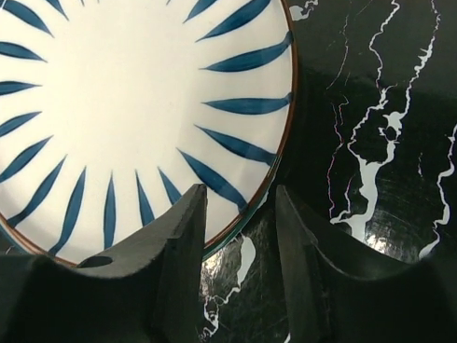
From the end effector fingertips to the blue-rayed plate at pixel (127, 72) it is 10 centimetres.
